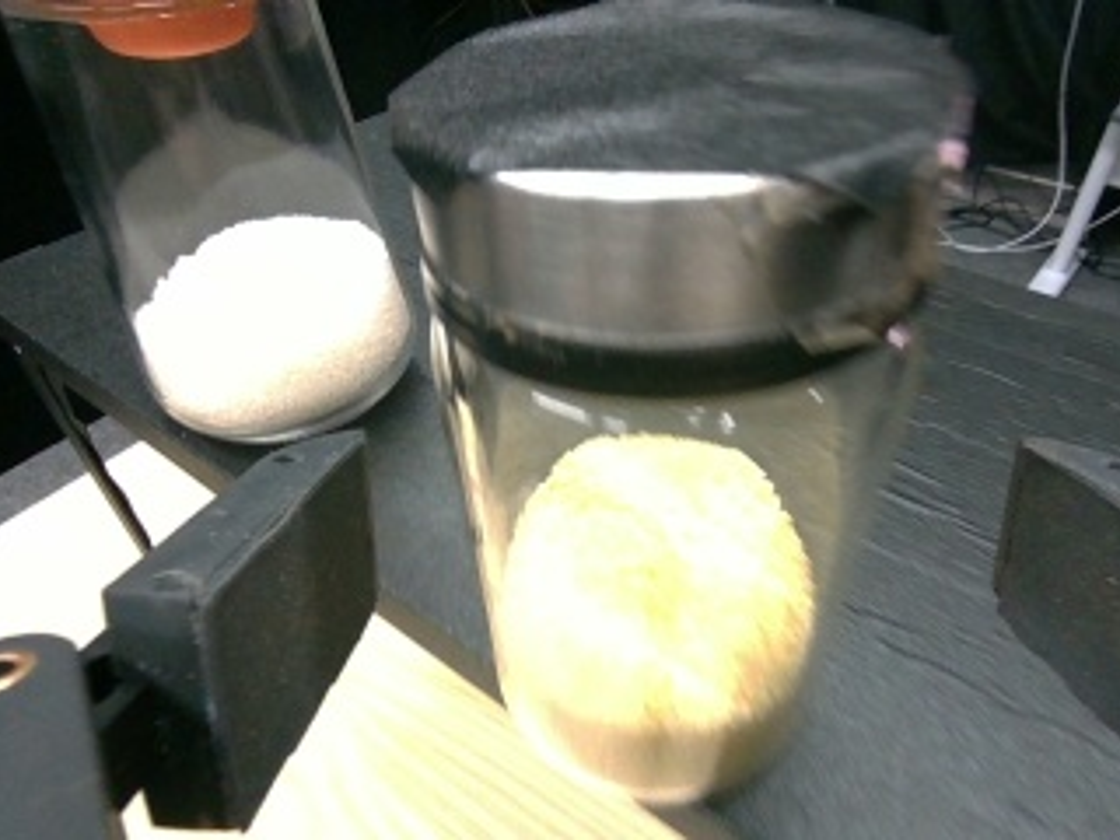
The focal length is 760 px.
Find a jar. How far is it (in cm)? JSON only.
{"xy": [187, 89], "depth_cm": 13.6}
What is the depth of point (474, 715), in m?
0.36
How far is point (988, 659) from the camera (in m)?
0.14
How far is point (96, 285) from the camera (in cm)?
24.6
